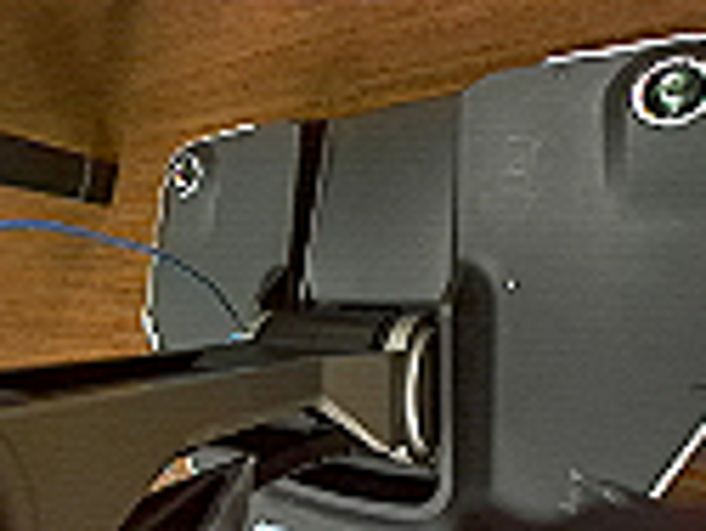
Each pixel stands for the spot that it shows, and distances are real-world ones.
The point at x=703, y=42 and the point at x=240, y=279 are 19.3 in apart.
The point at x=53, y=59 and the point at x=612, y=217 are 47.8 in apart.
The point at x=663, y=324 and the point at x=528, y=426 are 5.1 in apart.
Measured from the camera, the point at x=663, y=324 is 15.5 in away.
